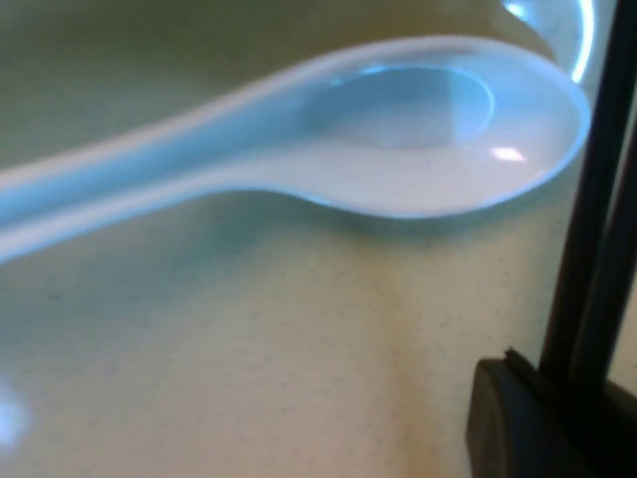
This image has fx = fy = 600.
What's the camera depth reading for the surface at 437,139? In mm, please. A rough figure will do. Don't use digits.
One hundred thirty-five millimetres.
Which one is deeper in the image, the surface at 613,404 or the surface at 463,109?
The surface at 463,109.
Pick the nearer of the surface at 517,374 and the surface at 54,101.
The surface at 517,374.
What's the distance to the surface at 70,247 from the camera position? In mm, please. A rough figure will do. Don't use digits.
One hundred forty-seven millimetres.
